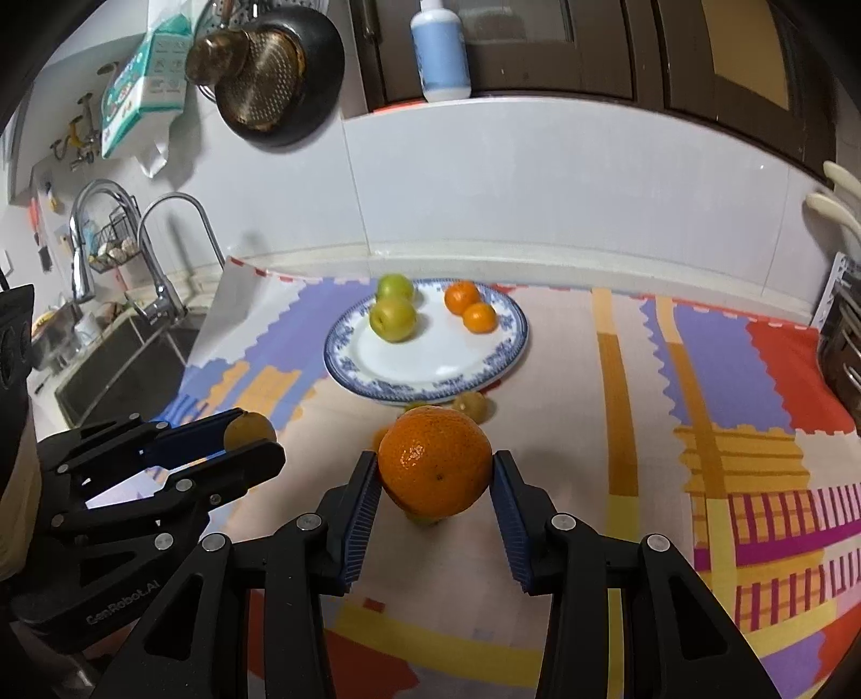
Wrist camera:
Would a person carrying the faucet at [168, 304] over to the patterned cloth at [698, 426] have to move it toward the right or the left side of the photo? right
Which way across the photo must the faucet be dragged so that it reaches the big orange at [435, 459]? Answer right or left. right
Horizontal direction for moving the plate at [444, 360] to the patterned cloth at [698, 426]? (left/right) right
